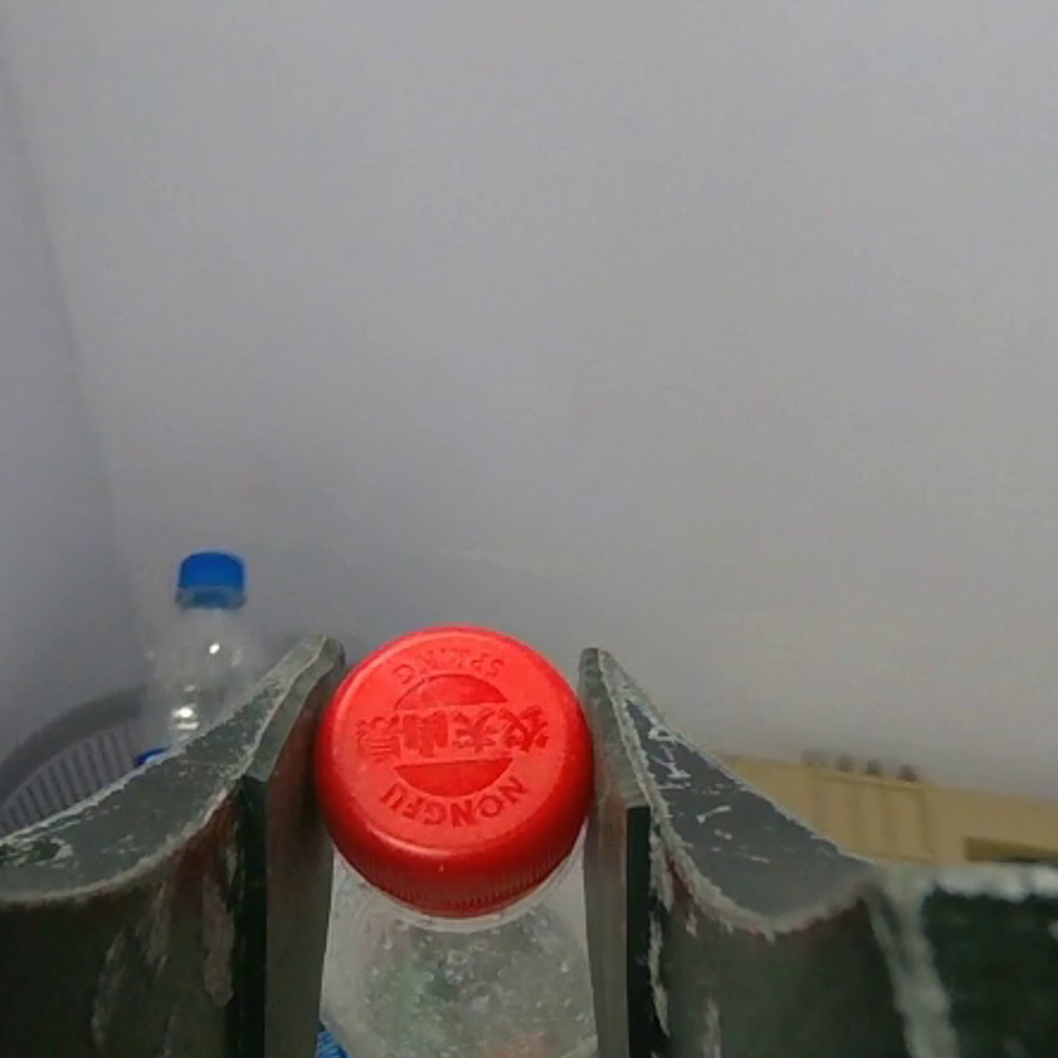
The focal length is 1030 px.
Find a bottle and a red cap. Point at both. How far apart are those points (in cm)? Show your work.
Bottle: at (208, 661), depth ~ 47.4 cm
Red cap: at (453, 744), depth ~ 10.9 cm
Gap across the image ~ 13.8 cm
Depth gap = 47.4 - 10.9 = 36.5 cm
Distance = sqrt(gap across the image**2 + depth gap**2) = sqrt(13.8**2 + 36.5**2) = 39.0 cm
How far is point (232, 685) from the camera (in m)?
0.487
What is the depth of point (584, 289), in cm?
46.7
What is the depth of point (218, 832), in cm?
8.0
